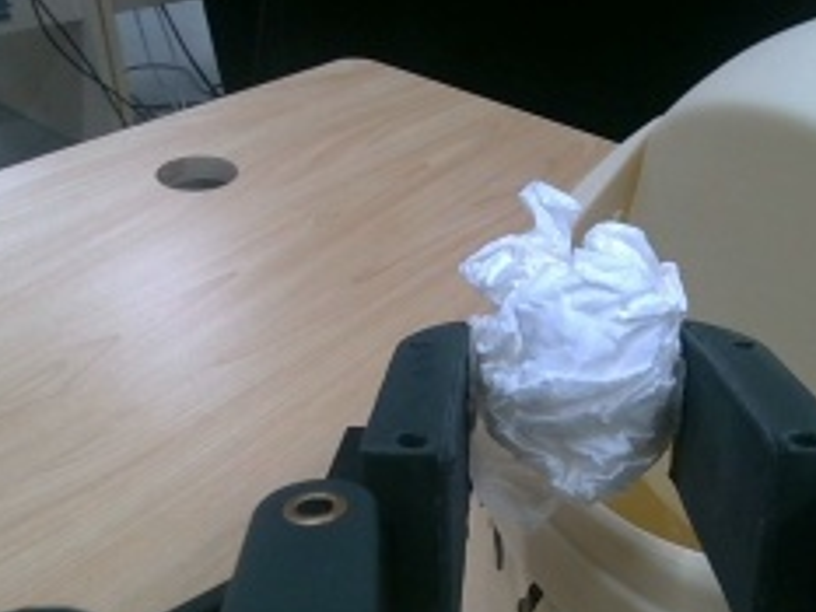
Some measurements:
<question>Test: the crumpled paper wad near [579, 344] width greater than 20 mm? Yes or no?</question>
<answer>yes</answer>
